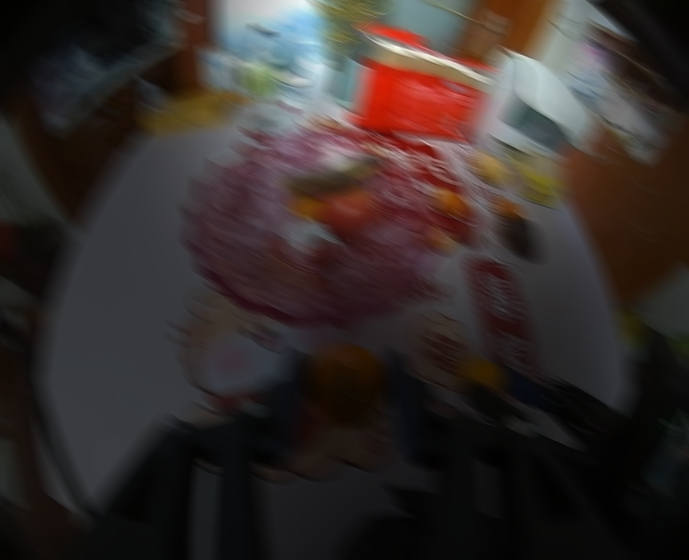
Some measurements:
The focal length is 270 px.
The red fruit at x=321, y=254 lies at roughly 29cm from the camera.
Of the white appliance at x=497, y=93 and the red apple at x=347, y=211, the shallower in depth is the red apple.
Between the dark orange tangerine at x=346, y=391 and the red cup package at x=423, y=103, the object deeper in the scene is the red cup package.
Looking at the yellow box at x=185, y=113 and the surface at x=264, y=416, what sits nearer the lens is the surface at x=264, y=416.
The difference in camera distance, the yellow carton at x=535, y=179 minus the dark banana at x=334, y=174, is 17cm.
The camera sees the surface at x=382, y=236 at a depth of 32cm.
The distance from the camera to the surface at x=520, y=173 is 46cm.
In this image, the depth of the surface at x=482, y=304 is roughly 33cm.
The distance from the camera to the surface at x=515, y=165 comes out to 47cm.
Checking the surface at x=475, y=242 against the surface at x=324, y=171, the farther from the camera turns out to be the surface at x=475, y=242.
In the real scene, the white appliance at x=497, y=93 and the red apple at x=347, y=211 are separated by 51cm, point to point.
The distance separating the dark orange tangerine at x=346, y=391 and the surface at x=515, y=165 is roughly 64cm.
